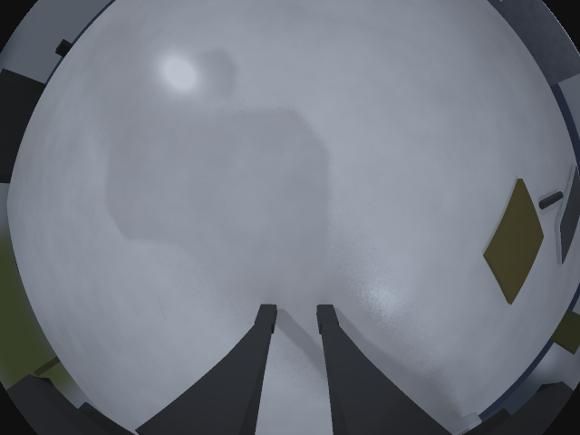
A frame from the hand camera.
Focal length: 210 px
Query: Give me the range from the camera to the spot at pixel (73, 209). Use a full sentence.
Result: The estimated depth of the spot at pixel (73, 209) from the camera is 12.1 centimeters.
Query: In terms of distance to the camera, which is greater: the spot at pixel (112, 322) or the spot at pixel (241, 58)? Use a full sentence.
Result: In this photo, of the spot at pixel (112, 322) and the spot at pixel (241, 58), the more distant one is the spot at pixel (112, 322).
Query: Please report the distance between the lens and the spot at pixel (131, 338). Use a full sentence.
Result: The estimated depth of the spot at pixel (131, 338) from the camera is 12.5 centimeters.
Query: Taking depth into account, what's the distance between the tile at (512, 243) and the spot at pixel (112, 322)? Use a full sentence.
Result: The segment joining the tile at (512, 243) and the spot at pixel (112, 322) has a length of 35.0 centimeters.
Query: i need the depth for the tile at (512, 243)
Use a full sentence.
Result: The tile at (512, 243) lies at roughly 9.4 centimeters from the camera.
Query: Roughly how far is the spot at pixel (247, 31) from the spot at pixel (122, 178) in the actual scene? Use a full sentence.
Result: Taking depth into account, the spot at pixel (247, 31) and the spot at pixel (122, 178) are 13.8 centimeters apart.
